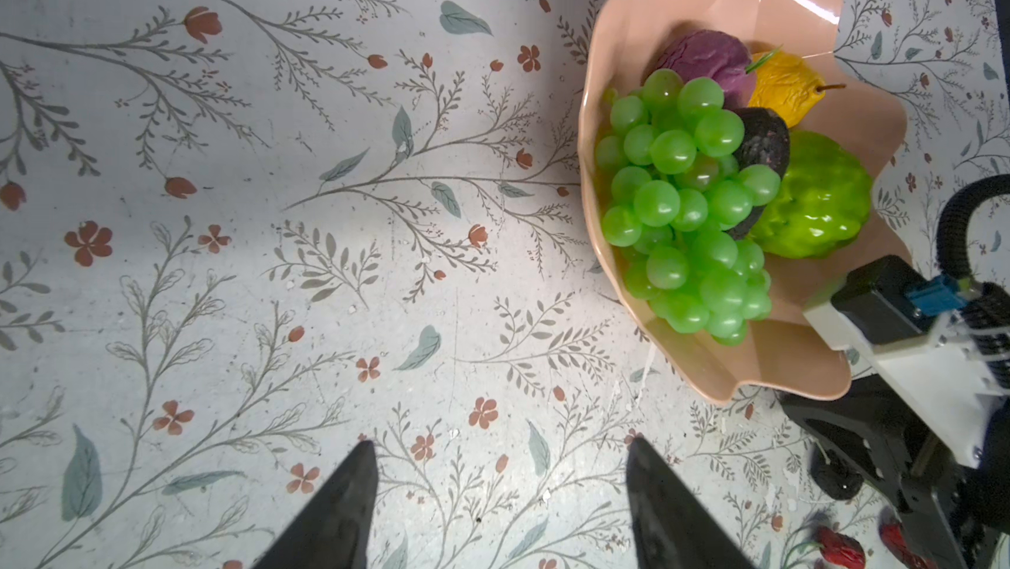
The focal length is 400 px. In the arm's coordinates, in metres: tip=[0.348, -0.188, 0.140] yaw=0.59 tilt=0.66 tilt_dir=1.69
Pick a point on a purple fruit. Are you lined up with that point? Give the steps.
Purple fruit: at (707, 53)
Where the gripper would land if lowered vertically: (417, 365)
Error right in the image ≈ 0.147 m
Error up in the image ≈ 0.159 m
Image right, in the arm's axes = (cos(yaw), sin(yaw)) = (cos(0.59), sin(0.59)) = (0.831, 0.556)
Image up, in the arm's axes = (-sin(yaw), cos(yaw)) = (-0.556, 0.831)
Move = error right * image right + error up * image up = 0.147 * (0.831, 0.556) + 0.159 * (-0.556, 0.831) = (0.034, 0.214) m
Target = tip + move = (0.348, -0.188) + (0.034, 0.214) = (0.382, 0.026) m
Length of the move = sqrt(0.034^2 + 0.214^2) = 0.217 m
Lined up (within 0.02 m)? 0.217 >= 0.02, so no
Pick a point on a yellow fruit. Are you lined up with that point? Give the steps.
Yellow fruit: at (786, 92)
Where the gripper would land if lowered vertically: (417, 365)
Error right in the image ≈ 0.204 m
Error up in the image ≈ 0.145 m
Image right, in the arm's axes = (cos(yaw), sin(yaw)) = (cos(0.59), sin(0.59)) = (0.831, 0.556)
Image up, in the arm's axes = (-sin(yaw), cos(yaw)) = (-0.556, 0.831)
Move = error right * image right + error up * image up = 0.204 * (0.831, 0.556) + 0.145 * (-0.556, 0.831) = (0.089, 0.234) m
Target = tip + move = (0.348, -0.188) + (0.089, 0.234) = (0.437, 0.046) m
Length of the move = sqrt(0.089^2 + 0.234^2) = 0.250 m
Lined up (within 0.02 m)? 0.250 >= 0.02, so no
